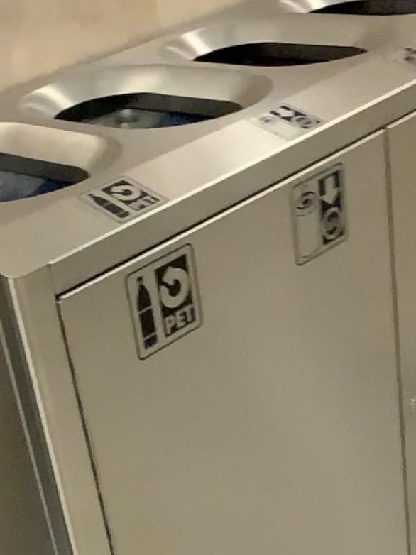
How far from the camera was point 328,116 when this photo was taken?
137 cm

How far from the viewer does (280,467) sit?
4.69ft

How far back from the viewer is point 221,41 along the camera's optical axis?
1.86 metres

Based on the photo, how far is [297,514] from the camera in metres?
1.48

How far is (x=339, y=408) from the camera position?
150 cm

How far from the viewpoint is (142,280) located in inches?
46.6

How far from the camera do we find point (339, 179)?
55.0 inches

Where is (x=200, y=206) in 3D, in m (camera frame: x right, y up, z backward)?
(-0.01, 0.07, -1.23)

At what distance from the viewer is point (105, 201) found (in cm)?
119

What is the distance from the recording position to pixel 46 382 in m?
1.11

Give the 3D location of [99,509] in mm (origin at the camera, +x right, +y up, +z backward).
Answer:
(-117, -250, -1200)
